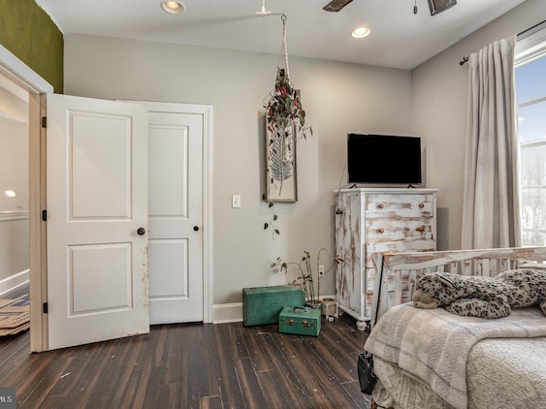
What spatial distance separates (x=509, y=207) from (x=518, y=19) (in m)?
1.41

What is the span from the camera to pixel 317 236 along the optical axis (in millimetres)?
3172

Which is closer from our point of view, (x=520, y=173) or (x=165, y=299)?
(x=520, y=173)

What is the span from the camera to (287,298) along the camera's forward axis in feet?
9.26

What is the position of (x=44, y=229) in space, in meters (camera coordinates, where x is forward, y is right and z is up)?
(2.26, -1.76, -0.19)

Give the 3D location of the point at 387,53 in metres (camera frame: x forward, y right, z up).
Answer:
(3.08, 1.13, 1.50)

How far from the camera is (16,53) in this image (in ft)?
6.19

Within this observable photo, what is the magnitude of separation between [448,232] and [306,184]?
4.72ft

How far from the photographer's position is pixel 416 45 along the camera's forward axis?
2926 millimetres

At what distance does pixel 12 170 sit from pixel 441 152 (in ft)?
17.2

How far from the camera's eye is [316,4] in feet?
7.45

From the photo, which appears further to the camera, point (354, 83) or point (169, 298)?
point (354, 83)

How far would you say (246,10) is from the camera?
7.64 ft

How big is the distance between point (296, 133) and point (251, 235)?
3.68ft

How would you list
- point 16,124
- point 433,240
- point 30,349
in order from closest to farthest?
1. point 30,349
2. point 433,240
3. point 16,124

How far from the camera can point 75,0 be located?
2.15 metres

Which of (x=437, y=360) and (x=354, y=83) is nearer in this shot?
(x=437, y=360)

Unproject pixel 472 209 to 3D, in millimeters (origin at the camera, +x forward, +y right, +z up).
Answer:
(2545, 1616, -44)

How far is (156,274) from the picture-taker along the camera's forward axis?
2.74 meters

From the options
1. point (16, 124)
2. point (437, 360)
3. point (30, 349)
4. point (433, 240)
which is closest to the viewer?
point (437, 360)

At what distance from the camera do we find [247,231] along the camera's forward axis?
9.79 feet

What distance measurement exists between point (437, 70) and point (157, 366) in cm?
362

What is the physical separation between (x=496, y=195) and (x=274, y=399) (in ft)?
7.17
